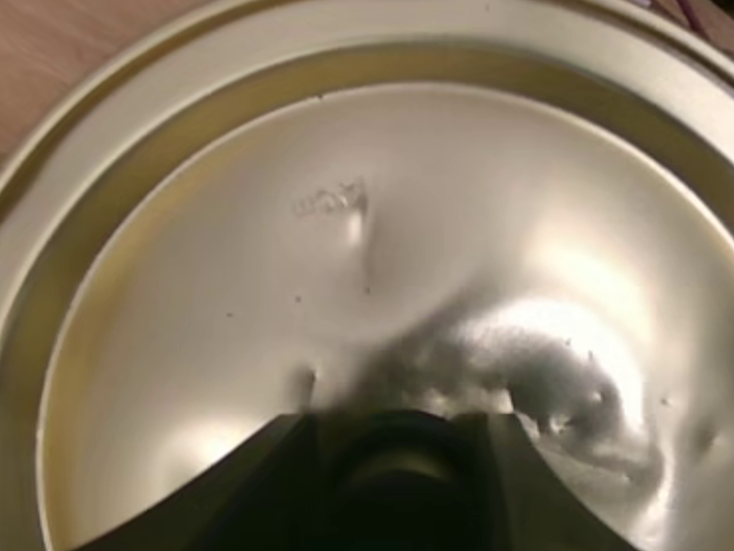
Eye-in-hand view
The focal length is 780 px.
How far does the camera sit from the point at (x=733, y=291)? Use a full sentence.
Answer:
The range from the camera to the point at (x=733, y=291) is 12.0 cm.
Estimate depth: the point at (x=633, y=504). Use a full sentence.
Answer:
Looking through the camera, the point at (x=633, y=504) is about 12.0 cm away.
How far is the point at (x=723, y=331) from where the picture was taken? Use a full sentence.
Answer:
The distance from the camera to the point at (x=723, y=331) is 12.0 cm.
